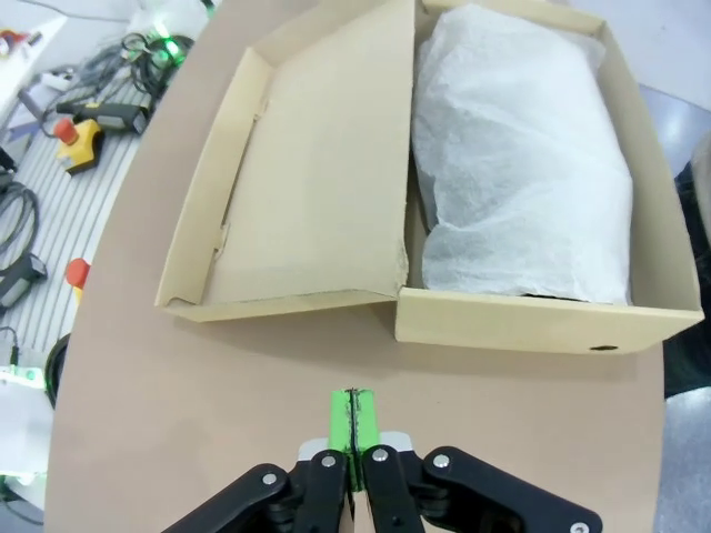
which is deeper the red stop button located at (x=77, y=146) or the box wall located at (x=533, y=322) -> The red stop button.
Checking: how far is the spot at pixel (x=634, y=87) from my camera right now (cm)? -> About 26.9 cm.
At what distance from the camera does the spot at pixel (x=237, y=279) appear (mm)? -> About 338 mm.
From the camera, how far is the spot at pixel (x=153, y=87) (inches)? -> About 25.5 in.
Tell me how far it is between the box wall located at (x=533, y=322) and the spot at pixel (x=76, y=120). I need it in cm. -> About 85.2 cm.
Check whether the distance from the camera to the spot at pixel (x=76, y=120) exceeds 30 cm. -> Yes.
